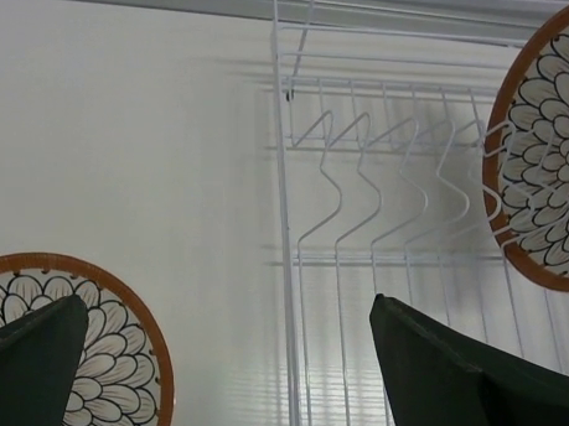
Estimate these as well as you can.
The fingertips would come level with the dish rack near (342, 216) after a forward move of 21.7 centimeters.
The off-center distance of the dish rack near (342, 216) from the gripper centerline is 9.3 centimeters to the right.
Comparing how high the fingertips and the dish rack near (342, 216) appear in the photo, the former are lower.
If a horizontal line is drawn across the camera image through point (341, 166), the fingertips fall below it.
